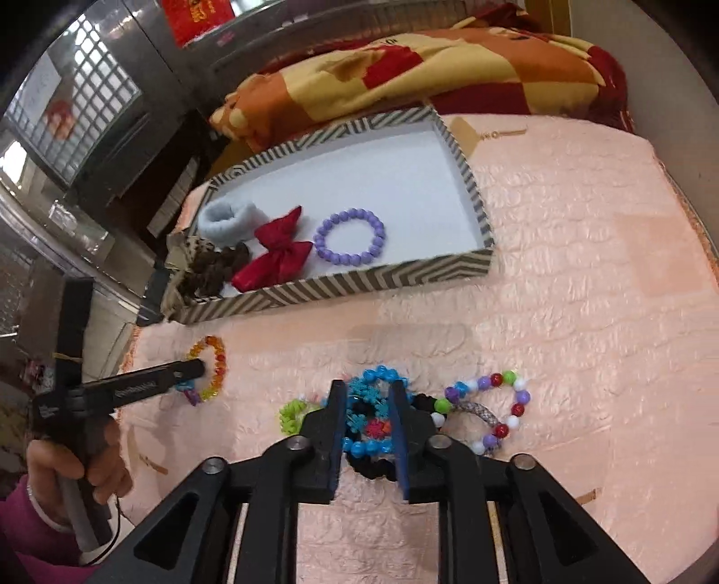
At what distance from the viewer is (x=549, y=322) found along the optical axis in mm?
170

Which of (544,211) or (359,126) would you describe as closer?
(544,211)

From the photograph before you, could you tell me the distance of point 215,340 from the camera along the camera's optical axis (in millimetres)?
248

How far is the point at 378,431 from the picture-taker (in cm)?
16.3

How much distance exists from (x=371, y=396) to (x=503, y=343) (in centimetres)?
9.8

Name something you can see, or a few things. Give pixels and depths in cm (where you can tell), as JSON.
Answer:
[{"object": "red bow", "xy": [274, 256], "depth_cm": 24.0}, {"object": "multicolour bead bracelet", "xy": [494, 413]}, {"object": "rainbow bead bracelet", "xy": [218, 369]}, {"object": "purple bead bracelet", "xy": [350, 243]}, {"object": "striped tray", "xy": [359, 279], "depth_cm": 19.8}]

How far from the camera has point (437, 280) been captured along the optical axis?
0.205 metres

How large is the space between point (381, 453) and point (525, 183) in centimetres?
28.0

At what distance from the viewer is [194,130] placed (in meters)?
0.503

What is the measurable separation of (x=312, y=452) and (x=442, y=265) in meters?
0.150

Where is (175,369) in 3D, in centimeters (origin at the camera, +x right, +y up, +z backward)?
(-16.4, -4.4, -19.9)

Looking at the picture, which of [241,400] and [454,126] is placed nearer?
[241,400]

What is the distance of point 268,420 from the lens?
7.86 inches

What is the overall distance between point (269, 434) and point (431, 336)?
14.4cm

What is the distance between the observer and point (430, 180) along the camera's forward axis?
0.816 ft

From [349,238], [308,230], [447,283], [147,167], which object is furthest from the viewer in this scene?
[147,167]

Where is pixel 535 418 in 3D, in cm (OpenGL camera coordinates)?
(11.4, -6.6, -14.8)

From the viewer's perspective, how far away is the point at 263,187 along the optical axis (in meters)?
0.330
